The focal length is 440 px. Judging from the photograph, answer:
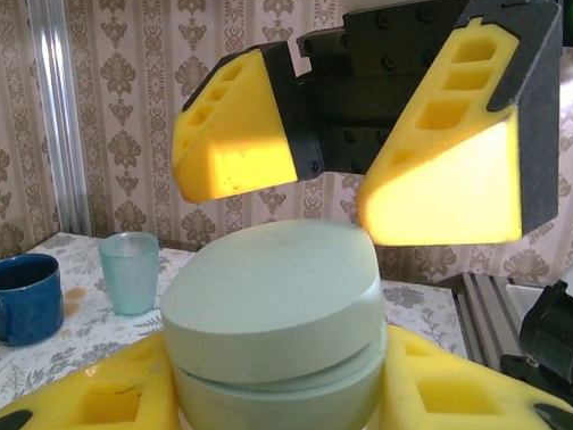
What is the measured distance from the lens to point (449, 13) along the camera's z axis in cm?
14.0

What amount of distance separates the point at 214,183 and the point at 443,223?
84 mm

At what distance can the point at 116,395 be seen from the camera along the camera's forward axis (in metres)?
0.07

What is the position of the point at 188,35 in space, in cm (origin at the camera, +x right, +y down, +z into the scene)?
(-16.0, -29.1, 70.0)

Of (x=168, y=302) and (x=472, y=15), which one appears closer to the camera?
(x=168, y=302)

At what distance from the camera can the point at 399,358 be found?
0.247 ft

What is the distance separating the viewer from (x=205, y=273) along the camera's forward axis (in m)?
0.08

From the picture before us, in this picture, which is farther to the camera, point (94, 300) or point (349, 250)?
point (94, 300)

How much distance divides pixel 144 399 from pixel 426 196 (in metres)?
0.07

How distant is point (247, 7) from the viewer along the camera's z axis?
66.6 cm

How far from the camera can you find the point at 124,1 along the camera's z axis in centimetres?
70.1

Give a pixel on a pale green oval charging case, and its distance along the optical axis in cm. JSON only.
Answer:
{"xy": [275, 320], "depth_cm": 6.5}

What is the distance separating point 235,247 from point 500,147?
60 millimetres

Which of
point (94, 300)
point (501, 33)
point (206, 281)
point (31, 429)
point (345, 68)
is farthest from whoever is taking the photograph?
point (94, 300)

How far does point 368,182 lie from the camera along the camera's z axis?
10.0 centimetres

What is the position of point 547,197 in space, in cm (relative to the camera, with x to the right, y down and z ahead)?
(6.8, -0.5, 11.7)

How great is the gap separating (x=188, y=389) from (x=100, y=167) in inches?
32.95

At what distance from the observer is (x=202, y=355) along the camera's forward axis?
6.6 centimetres
